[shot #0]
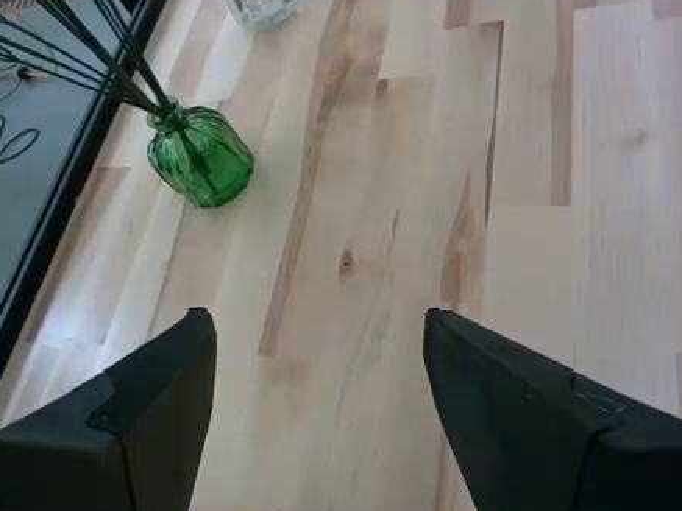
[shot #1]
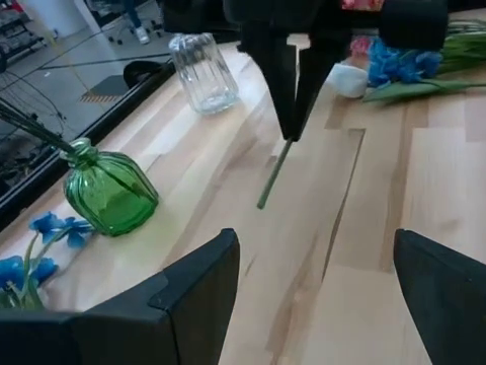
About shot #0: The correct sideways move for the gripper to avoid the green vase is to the right.
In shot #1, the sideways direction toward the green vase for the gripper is left.
